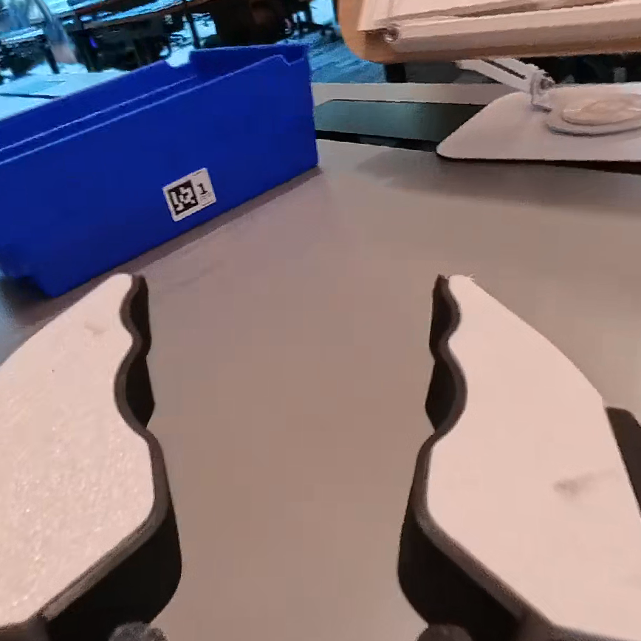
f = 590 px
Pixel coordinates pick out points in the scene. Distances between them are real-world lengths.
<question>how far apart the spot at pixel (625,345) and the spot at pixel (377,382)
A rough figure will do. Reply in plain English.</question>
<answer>Straight-line distance, the spot at pixel (625,345) to the spot at pixel (377,382): 11 cm.</answer>
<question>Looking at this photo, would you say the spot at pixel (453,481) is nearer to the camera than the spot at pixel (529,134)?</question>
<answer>Yes.</answer>
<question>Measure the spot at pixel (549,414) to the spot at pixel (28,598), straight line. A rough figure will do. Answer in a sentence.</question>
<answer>Between the spot at pixel (549,414) and the spot at pixel (28,598), the distance is 7 cm.</answer>
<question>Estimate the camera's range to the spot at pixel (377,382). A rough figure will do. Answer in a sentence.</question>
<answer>From the lens, the spot at pixel (377,382) is about 27 cm away.</answer>
